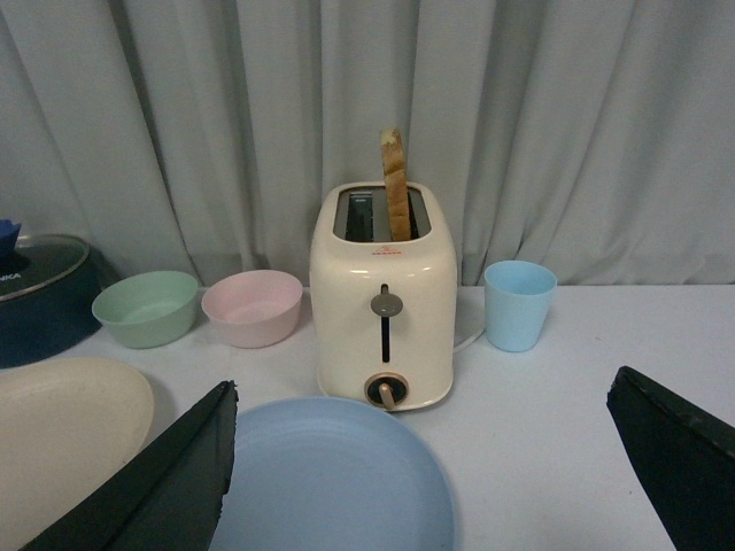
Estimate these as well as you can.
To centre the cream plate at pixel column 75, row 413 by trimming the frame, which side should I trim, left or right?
right
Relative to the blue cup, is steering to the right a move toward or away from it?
toward
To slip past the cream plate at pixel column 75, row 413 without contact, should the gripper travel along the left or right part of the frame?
right
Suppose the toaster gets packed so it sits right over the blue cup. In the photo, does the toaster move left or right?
right
